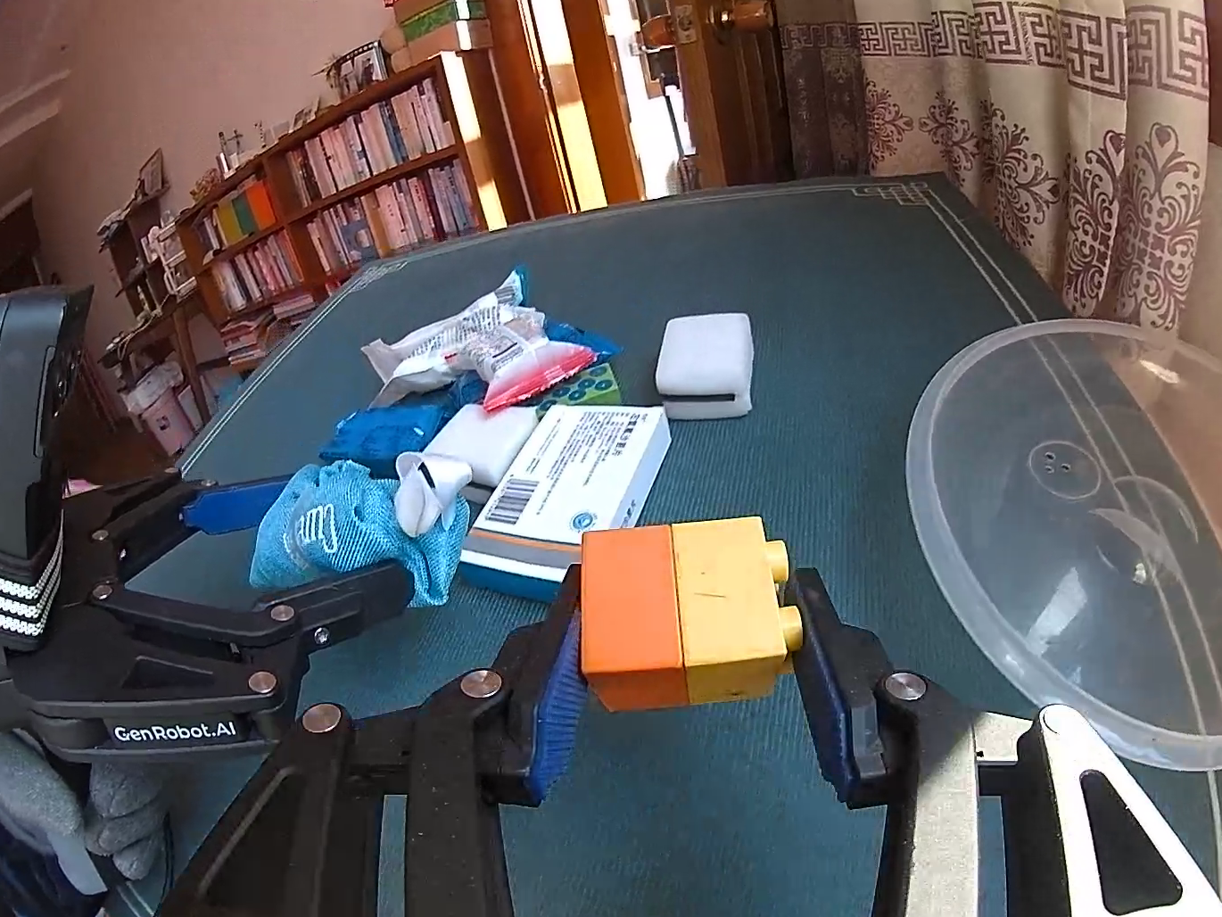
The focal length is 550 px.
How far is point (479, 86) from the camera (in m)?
1.179
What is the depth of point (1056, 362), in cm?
23.4
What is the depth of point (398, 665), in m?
0.193
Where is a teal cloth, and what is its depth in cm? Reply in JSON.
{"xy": [334, 518], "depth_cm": 14.1}
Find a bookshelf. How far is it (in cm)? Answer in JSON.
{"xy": [413, 168], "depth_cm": 124.9}
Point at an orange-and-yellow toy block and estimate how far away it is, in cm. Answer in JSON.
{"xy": [681, 615], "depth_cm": 10.1}
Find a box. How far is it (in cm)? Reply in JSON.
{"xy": [587, 466], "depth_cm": 23.6}
